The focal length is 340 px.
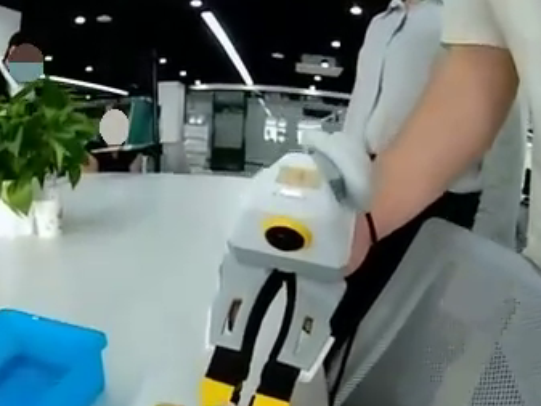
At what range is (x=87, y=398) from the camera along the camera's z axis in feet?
0.64

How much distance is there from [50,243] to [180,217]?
1.111 ft

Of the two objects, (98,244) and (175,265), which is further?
(98,244)

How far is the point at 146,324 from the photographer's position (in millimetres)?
332

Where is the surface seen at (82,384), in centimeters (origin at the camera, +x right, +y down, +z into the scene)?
(-13.0, 12.8, 18.9)

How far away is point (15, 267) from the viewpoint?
0.42 m

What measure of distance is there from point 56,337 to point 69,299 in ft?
0.51

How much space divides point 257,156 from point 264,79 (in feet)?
3.55

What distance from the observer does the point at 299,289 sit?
0.20 meters

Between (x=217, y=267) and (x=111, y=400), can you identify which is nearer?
(x=111, y=400)

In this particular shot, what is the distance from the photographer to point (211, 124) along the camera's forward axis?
4.52 m

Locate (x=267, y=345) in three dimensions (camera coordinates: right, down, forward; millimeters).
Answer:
(1, 144, 324)

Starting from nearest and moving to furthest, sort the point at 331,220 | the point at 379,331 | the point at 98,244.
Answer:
the point at 331,220
the point at 379,331
the point at 98,244

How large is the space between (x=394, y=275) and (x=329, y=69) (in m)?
4.66

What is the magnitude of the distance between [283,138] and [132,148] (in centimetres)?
310.4

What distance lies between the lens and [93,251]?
1.733 feet

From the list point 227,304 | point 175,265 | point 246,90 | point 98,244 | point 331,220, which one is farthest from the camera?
point 246,90

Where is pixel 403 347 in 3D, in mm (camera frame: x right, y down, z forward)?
(144, 139, 309)

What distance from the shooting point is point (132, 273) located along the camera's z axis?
46.1 cm

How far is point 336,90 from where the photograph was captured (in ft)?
15.07

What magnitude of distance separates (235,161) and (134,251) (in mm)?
4108

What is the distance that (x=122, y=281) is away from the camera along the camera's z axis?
0.43 meters
